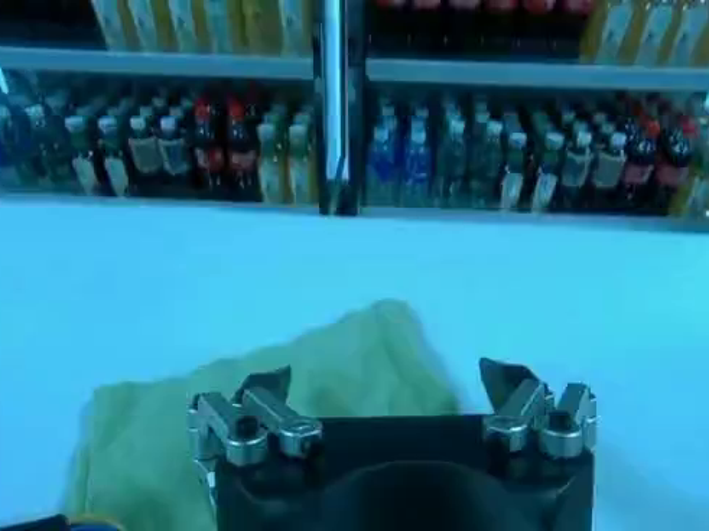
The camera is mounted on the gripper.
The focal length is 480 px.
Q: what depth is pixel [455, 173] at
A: 1089 millimeters
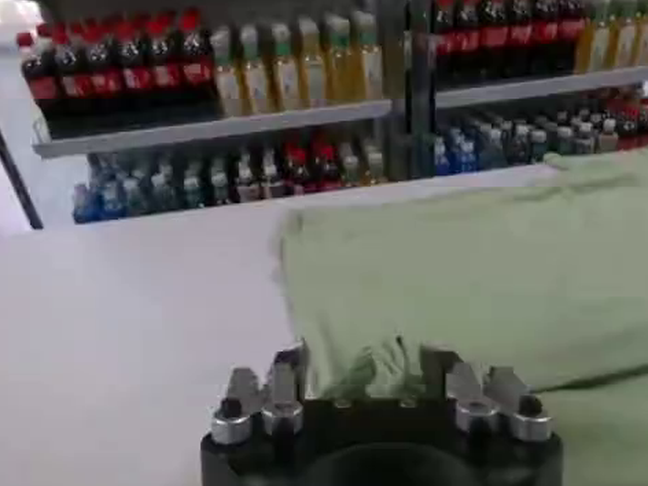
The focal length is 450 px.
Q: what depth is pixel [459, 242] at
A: 401 millimeters
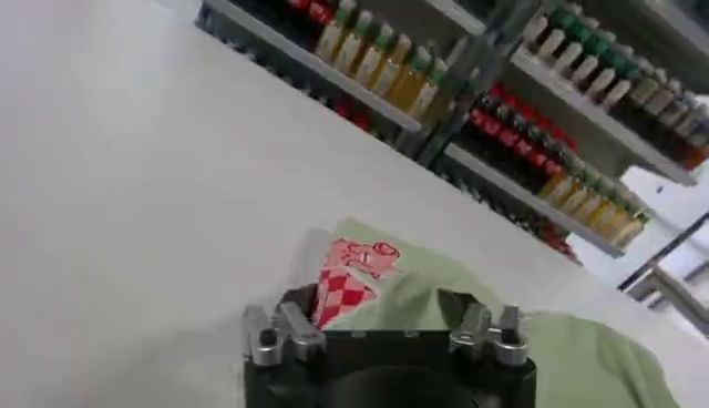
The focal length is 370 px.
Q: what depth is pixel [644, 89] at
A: 1231 millimeters
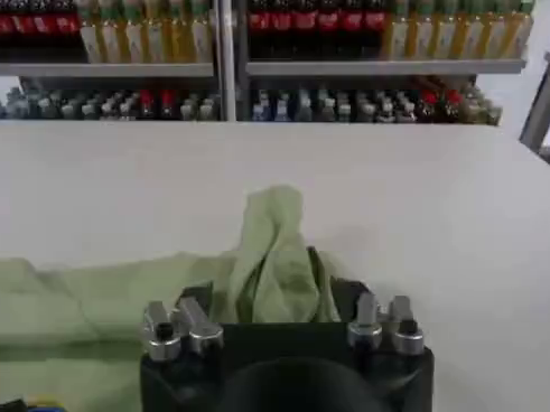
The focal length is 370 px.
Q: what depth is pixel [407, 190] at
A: 417 millimeters
